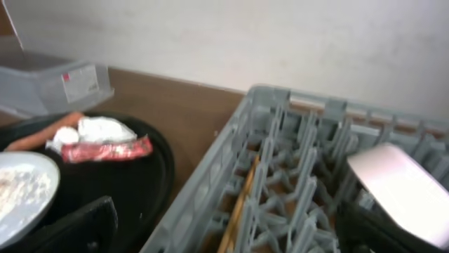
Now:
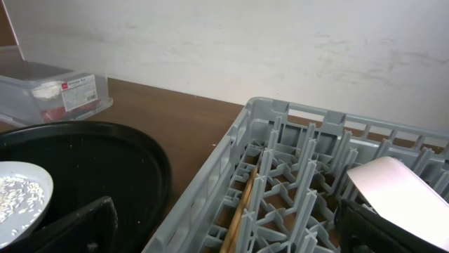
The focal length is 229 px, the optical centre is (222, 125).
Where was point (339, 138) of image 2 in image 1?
[340, 124]
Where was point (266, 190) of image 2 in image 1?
[267, 177]
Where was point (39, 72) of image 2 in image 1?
[40, 62]
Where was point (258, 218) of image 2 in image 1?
[259, 203]
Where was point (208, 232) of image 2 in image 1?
[211, 218]
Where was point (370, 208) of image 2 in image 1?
[369, 194]
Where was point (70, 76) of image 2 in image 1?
[71, 67]
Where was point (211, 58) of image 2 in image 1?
[212, 45]
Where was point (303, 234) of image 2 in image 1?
[303, 219]
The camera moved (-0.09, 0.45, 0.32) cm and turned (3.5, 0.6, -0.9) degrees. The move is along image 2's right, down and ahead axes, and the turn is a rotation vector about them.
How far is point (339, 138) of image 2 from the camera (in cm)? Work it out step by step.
In image 1: (340, 124)
Lens distortion: small
Corrected for the turn = (340, 124) rotated by (-3.5, -0.6, 0.9) degrees = (337, 140)
Parallax in x = 337 - 339 = -2 px, too small to triangulate
Estimated depth ~ 40.9 cm
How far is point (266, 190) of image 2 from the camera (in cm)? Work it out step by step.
In image 1: (267, 177)
Lens distortion: small
Corrected for the turn = (267, 177) rotated by (-3.5, -0.6, 0.9) degrees = (264, 193)
Parallax in y = 193 - 190 = 3 px, too small to triangulate
Estimated depth ~ 34.1 cm
